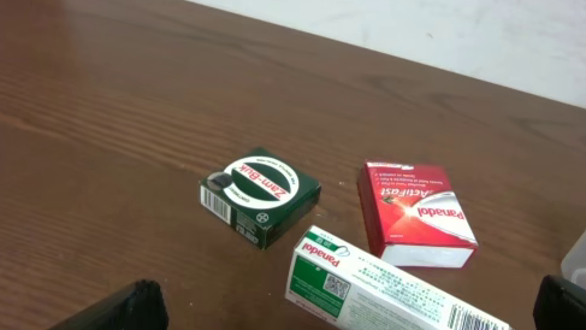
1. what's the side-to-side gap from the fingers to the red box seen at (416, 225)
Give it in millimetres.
Right 54 millimetres
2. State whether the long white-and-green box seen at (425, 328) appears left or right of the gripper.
Right
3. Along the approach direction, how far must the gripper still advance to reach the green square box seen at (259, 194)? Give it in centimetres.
Roughly 16.9 centimetres
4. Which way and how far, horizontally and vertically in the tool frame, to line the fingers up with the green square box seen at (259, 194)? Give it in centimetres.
Left 5.8 centimetres, then down 7.3 centimetres
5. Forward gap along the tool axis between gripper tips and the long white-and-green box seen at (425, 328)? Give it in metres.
Roughly 0.071 metres
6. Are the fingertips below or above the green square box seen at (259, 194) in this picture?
Below
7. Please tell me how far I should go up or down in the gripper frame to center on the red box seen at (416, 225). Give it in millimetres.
Down 94 millimetres
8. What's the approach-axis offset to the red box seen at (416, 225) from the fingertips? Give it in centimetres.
Roughly 16.1 centimetres
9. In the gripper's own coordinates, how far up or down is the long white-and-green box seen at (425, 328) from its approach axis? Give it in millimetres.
Down 93 millimetres
